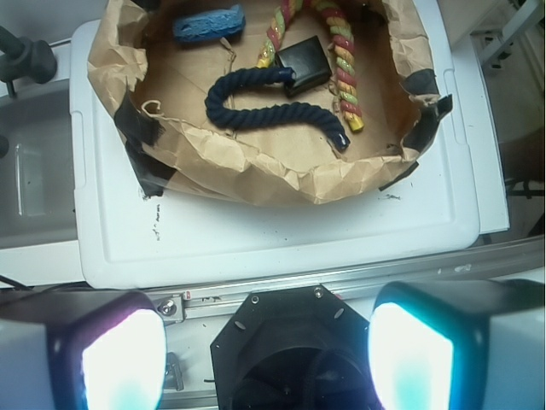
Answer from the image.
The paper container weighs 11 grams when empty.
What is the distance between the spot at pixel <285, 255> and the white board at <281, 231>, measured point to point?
around 2.4 centimetres
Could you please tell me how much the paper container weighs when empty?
11 grams
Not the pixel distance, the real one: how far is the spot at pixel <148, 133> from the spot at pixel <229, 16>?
around 17.4 centimetres
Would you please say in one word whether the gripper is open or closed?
Open
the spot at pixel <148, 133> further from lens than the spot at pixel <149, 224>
no
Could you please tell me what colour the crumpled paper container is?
The crumpled paper container is brown.
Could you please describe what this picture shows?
A gripper is positioned near a white surface holding a crumpled paper container with two pieces of rope, a small dark block and a blue item inside, beside a grey sink-like basin.
